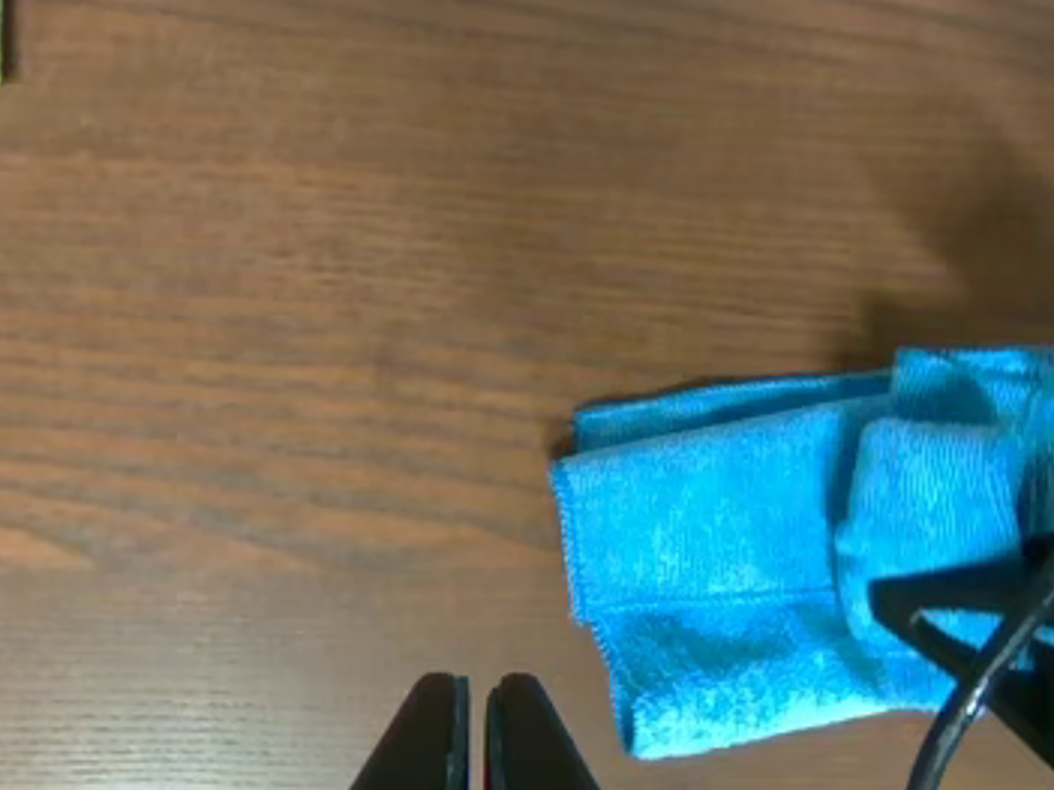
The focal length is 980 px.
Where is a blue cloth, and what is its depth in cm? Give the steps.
Position in the image: (755, 494)
Opposite edges: (801, 381), (861, 715)
Span in pixels = sqrt((861 - 801)^2 + (715 - 381)^2) = 339 px
Real span: about 11.5 cm
Depth = focal length * real span / span in pixels = 980 * 11.5 / 339 = 33.2 cm
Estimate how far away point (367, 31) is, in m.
0.36
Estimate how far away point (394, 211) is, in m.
0.35
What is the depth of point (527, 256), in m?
0.35
